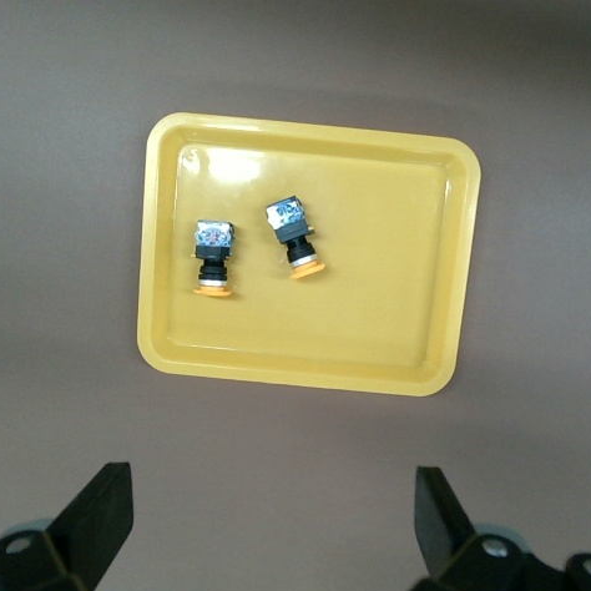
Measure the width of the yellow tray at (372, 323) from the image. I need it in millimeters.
335 millimeters
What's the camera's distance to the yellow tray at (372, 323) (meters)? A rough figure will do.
0.53 meters
